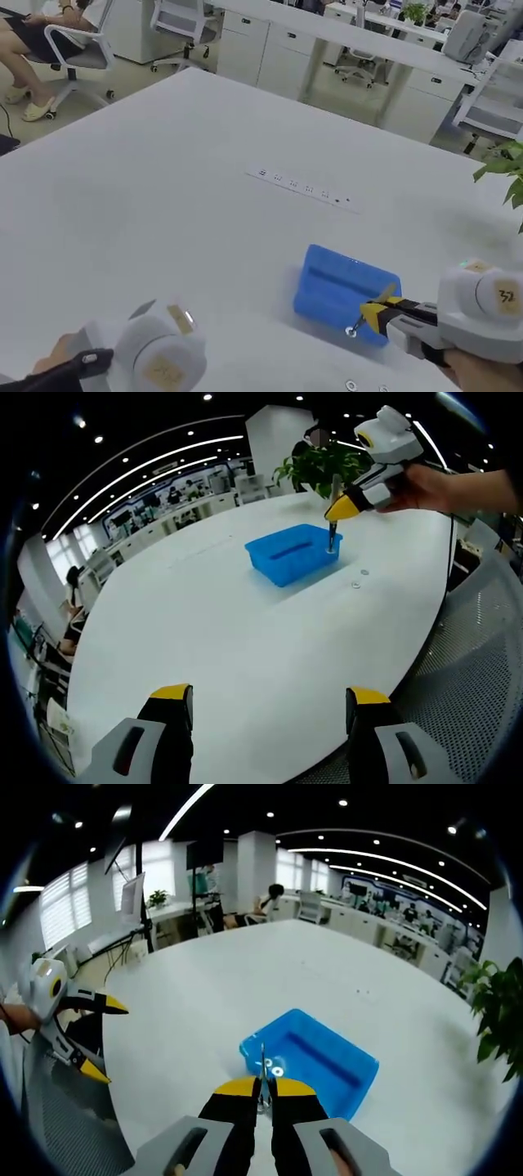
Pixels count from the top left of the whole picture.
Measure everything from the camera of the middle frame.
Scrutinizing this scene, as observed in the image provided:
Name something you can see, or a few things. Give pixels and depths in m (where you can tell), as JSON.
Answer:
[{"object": "container", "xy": [293, 551]}, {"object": "washers", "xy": [357, 586], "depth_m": 0.271}]

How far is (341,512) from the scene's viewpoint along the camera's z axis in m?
0.185

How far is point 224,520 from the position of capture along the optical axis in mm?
757

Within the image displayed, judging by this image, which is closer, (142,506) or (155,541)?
(155,541)

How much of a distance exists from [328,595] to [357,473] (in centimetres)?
63.4

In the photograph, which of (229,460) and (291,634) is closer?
(291,634)

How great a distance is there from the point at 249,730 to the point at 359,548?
420 millimetres

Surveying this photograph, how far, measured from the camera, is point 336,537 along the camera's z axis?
0.309 m

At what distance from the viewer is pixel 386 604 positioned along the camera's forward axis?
23.0 centimetres

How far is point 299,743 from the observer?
0.124m

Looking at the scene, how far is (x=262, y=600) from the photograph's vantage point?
0.282 m

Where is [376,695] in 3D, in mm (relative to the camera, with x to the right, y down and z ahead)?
(65, 57, 81)

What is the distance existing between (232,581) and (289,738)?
0.288 m

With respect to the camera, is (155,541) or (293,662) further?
(155,541)

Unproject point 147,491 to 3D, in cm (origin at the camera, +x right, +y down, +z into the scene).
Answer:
(-385.9, -349.6, 345.4)

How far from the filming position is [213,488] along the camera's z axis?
2.540 meters

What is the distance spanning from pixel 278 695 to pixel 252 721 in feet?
0.132

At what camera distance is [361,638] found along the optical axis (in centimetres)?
19.9
